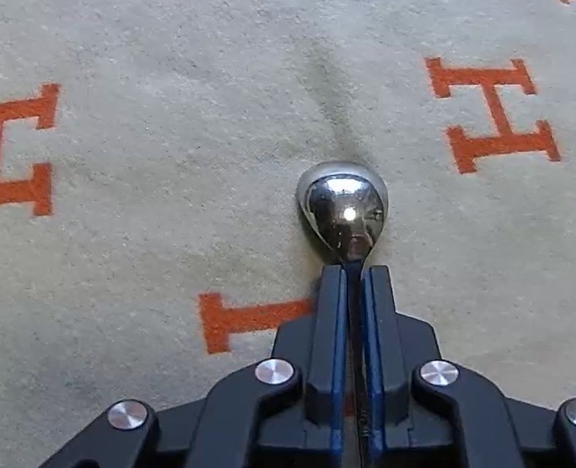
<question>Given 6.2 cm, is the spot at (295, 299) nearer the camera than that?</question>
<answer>no</answer>
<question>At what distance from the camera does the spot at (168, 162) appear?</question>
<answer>13.4 cm</answer>
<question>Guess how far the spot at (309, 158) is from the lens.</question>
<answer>13.9 cm</answer>
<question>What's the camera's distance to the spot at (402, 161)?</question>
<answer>14.2 cm</answer>
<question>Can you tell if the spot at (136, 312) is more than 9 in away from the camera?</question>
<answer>no</answer>
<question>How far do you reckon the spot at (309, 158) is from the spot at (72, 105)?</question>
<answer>7.8 cm</answer>
